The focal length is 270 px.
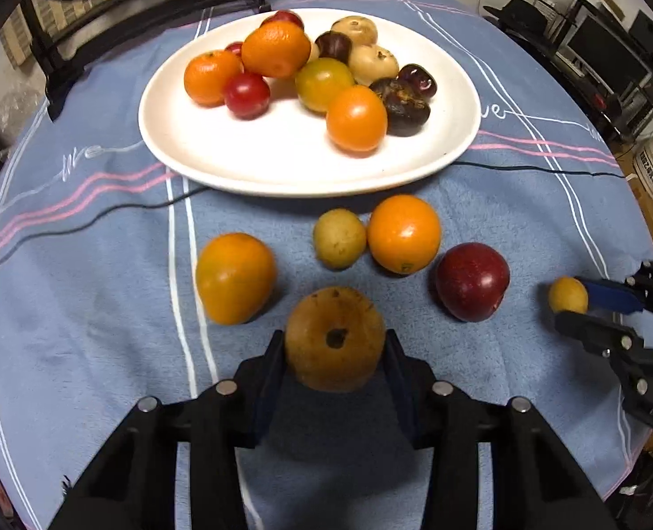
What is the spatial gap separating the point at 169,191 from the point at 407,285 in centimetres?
15.5

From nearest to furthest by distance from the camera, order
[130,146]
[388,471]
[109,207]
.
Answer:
[388,471] → [109,207] → [130,146]

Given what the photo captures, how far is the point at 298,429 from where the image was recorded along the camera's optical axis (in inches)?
4.45

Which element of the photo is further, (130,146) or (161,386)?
(130,146)

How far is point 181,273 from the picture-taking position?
13.5 cm

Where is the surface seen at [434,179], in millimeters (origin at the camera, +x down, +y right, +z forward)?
(-54, 67, 156)

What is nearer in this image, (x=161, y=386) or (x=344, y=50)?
(x=161, y=386)

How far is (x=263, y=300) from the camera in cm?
11.8

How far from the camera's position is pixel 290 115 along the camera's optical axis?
168mm

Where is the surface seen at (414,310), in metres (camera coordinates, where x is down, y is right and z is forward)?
(0.024, 0.046, 0.136)

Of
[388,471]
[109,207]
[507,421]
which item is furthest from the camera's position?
[109,207]

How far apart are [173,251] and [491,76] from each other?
1.130 feet

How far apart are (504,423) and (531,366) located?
9.6 centimetres

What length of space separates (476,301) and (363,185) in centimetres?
7.4

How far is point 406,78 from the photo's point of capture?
0.528 feet

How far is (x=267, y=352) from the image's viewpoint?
0.329 ft

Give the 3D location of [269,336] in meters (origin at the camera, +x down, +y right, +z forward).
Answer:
(0.035, -0.028, 0.128)

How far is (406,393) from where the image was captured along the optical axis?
77 mm

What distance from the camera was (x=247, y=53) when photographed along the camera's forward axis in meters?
0.13

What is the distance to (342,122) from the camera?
0.439ft

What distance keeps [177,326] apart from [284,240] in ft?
0.24

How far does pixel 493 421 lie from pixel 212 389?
0.292 feet

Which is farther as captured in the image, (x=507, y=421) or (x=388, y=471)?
(x=388, y=471)
